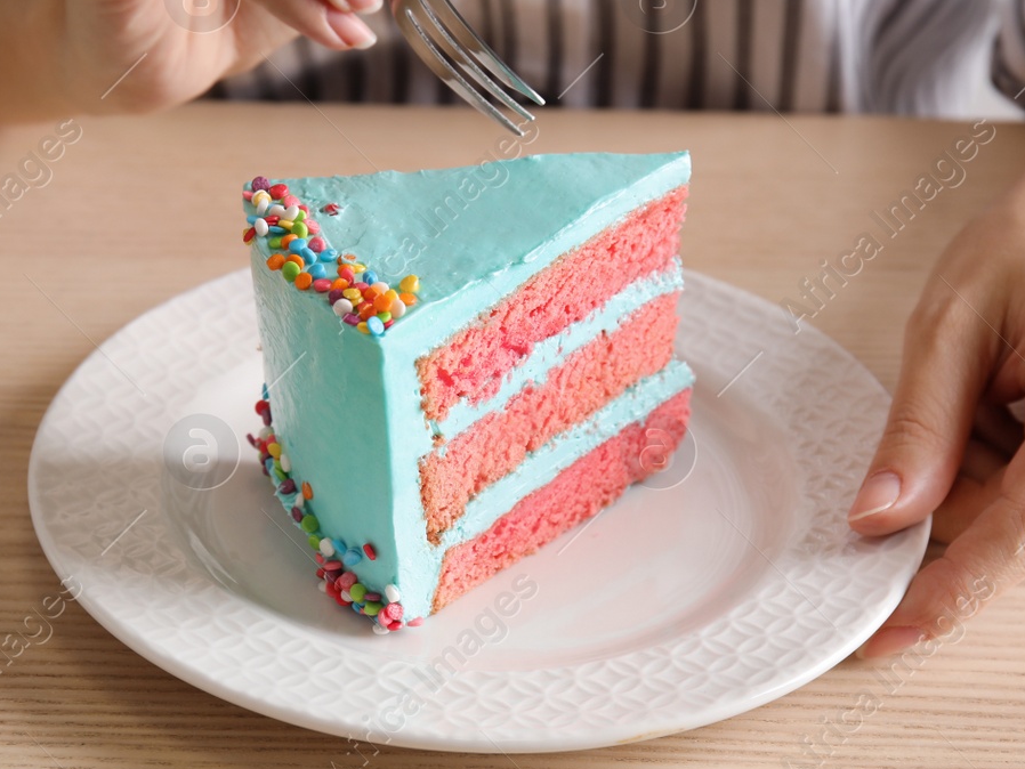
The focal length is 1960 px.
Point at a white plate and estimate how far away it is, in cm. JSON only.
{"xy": [527, 631], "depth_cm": 42.6}
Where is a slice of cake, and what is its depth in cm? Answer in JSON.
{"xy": [463, 361], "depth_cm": 43.9}
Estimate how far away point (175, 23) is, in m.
0.53
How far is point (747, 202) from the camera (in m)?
0.56
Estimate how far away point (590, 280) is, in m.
0.47
